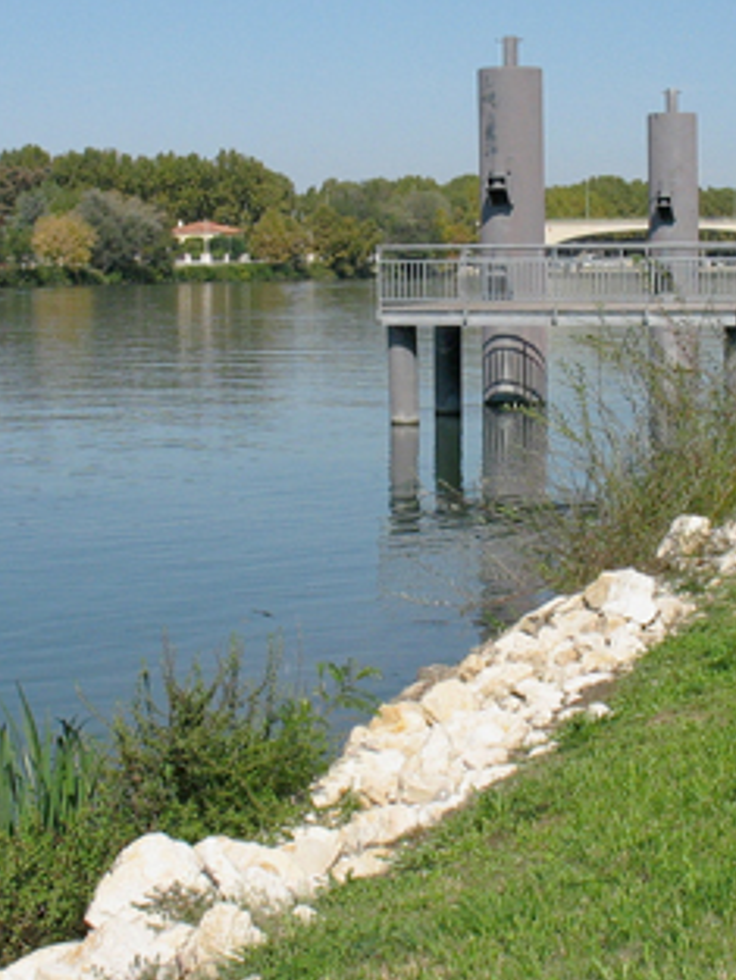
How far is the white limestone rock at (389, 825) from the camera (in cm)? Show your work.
Edge pixels: (341, 829), (438, 810)
True size ≈ 38.9 cm
Size in the image = √((438 − 341)² + (829 − 810)²) = 99 px
Focal length ≈ 1880 px
Depth = focal length × true size / size in the image = 1880 × 38.9 / 99 = 738.7 cm
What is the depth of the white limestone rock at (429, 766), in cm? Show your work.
Edge pixels: (448, 734), (404, 801)
True size ≈ 35.3 cm
Size in the image = √((448 − 404)² + (801 − 734)²) = 80 px
Depth = focal length × true size / size in the image = 1880 × 35.3 / 80 = 829.5 cm
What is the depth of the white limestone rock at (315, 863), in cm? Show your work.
Edge pixels: (302, 828), (327, 884)
True size ≈ 23.5 cm
Size in the image = √((327 − 302)² + (884 − 828)²) = 61 px
Depth = focal length × true size / size in the image = 1880 × 23.5 / 61 = 724.3 cm
